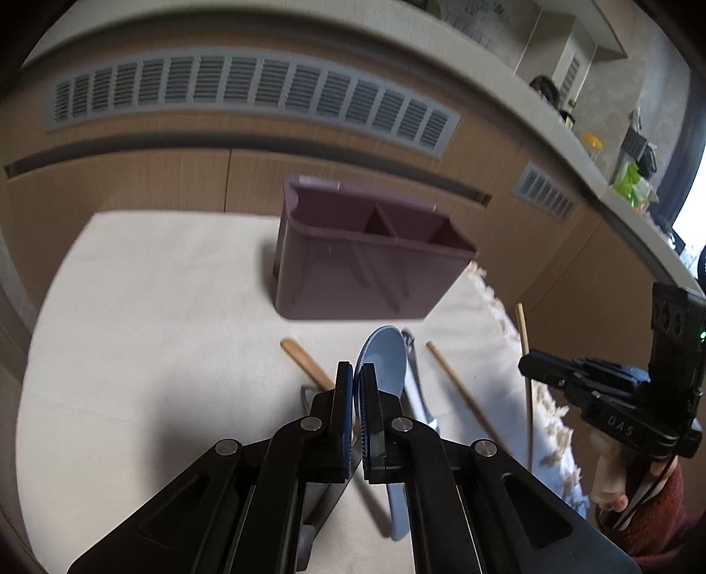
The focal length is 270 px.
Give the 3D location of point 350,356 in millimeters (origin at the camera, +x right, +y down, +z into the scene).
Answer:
(-3, 53, 248)

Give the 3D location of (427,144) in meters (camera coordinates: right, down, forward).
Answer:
(0.105, -0.220, 0.333)

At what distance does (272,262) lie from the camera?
29.9 cm

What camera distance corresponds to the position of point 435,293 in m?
0.28

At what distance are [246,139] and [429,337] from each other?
1.053ft

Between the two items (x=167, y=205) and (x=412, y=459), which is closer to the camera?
(x=412, y=459)

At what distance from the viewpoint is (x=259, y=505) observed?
44 mm

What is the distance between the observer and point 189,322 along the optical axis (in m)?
0.21

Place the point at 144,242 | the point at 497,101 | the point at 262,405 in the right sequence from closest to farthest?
the point at 262,405 → the point at 144,242 → the point at 497,101

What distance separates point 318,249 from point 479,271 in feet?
1.13

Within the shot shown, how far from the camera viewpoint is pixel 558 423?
0.839ft

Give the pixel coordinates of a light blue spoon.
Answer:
[384, 362]

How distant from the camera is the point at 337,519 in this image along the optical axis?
14.5cm

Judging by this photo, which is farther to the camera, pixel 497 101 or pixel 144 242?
pixel 497 101

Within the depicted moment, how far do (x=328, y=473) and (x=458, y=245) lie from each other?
261 millimetres

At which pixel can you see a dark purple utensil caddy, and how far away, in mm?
(366, 273), 225 mm

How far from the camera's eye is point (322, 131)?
0.29 m

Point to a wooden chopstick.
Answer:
[522,329]

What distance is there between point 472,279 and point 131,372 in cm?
46.5

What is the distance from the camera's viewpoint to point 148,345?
7.05 inches
